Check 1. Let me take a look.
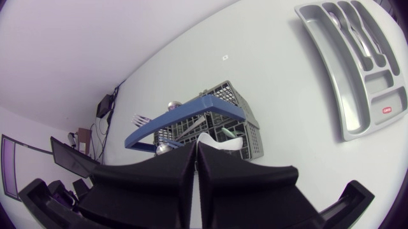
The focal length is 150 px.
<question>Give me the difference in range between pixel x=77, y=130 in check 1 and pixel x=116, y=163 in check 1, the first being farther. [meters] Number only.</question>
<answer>0.962</answer>
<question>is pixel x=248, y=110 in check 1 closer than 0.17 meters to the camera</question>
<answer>No</answer>
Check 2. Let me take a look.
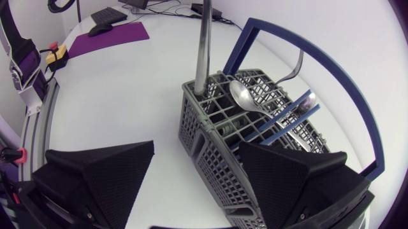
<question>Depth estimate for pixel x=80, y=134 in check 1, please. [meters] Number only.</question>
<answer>1.620</answer>
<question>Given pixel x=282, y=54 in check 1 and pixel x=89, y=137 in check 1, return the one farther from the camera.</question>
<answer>pixel x=89, y=137 in check 1</answer>
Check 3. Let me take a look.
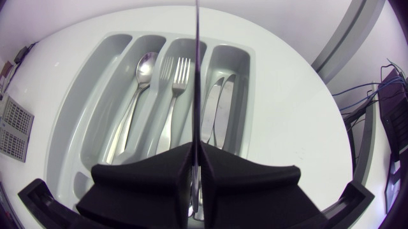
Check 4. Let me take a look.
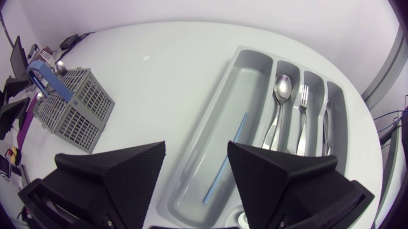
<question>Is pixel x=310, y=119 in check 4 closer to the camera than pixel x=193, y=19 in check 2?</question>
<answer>Yes</answer>
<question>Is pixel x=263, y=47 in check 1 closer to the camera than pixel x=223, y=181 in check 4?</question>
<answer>No</answer>
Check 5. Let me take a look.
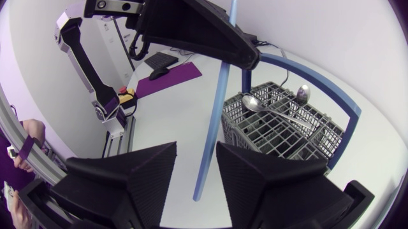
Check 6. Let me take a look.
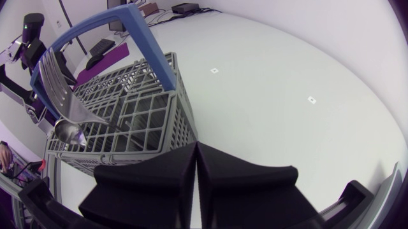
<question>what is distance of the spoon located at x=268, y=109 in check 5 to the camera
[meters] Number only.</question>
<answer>0.227</answer>
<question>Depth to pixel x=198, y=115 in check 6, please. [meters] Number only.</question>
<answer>0.265</answer>
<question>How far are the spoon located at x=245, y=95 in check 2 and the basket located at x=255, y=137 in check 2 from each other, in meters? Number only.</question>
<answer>0.047</answer>
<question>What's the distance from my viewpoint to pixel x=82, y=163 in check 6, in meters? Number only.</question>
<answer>0.130</answer>
